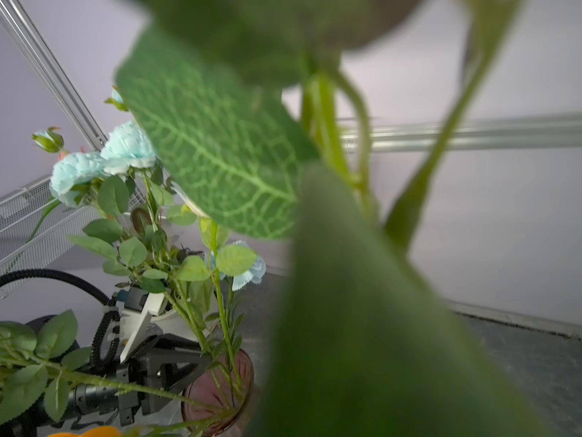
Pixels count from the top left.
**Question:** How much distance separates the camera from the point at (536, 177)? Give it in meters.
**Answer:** 0.372 m

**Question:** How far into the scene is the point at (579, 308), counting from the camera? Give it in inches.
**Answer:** 18.6 in

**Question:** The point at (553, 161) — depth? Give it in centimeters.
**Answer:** 35.3 cm

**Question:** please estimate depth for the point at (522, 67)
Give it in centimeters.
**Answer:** 30.9 cm

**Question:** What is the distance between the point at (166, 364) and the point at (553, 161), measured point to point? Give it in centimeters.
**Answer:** 60.9 cm

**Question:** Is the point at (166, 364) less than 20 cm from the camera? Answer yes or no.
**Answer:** no

